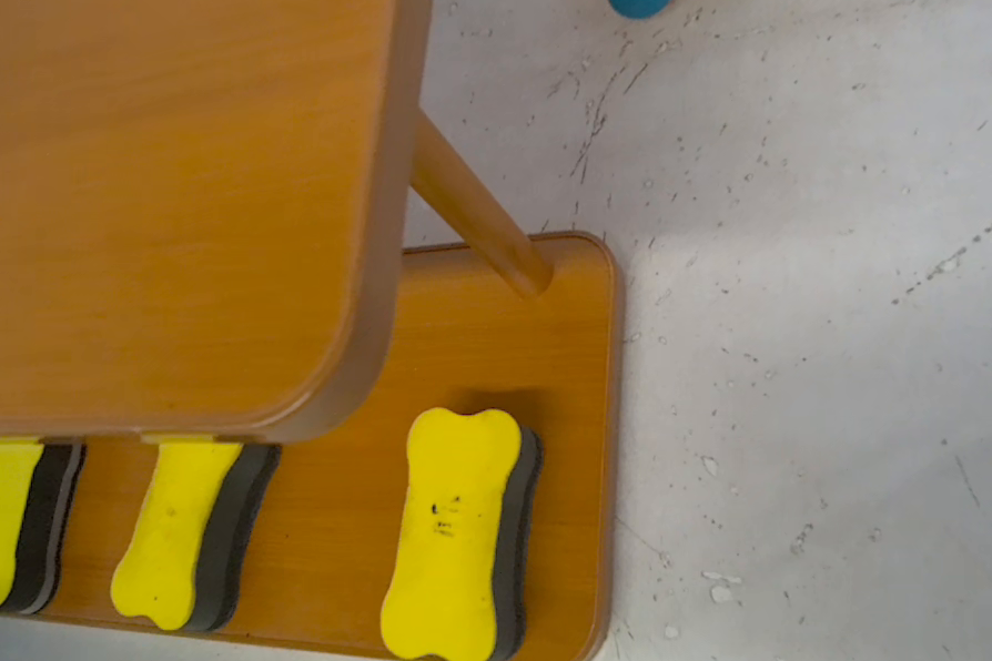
Q: gripper aperture needed for the yellow eraser at (x=453, y=608), in cm?
A: approximately 3.8 centimetres
Q: Depth reading at the yellow eraser at (x=453, y=608), in cm?
A: approximately 21.7 centimetres
